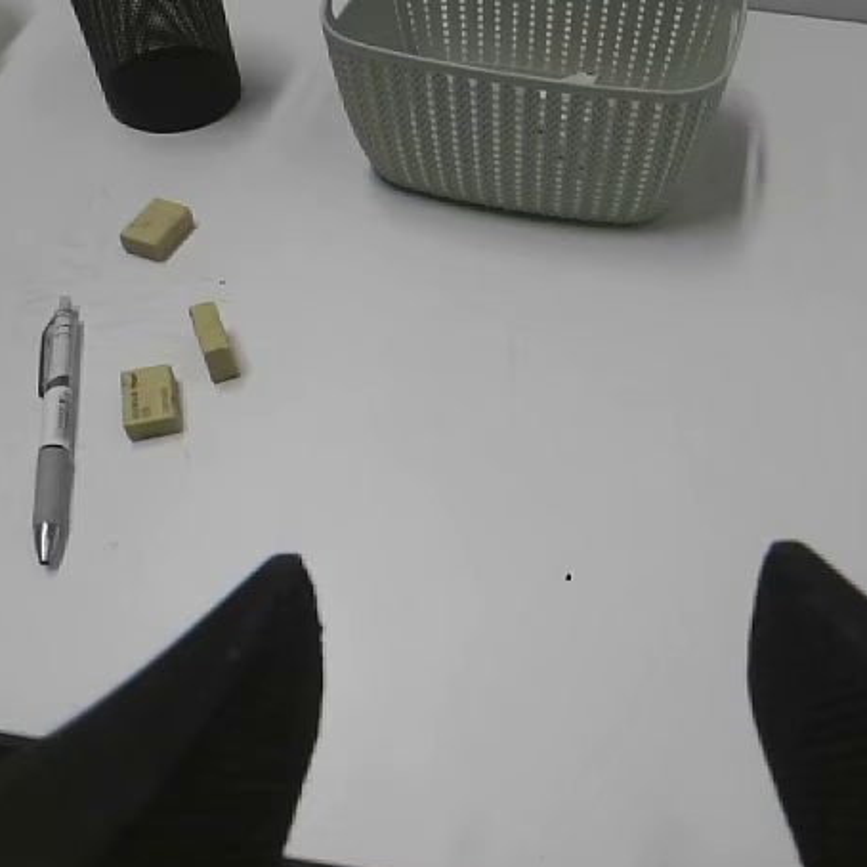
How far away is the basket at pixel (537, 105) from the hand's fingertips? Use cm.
36.5 centimetres
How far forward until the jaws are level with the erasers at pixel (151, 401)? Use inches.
10.9 inches
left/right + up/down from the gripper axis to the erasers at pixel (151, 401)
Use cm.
left by 16.3 centimetres; down by 8.7 centimetres
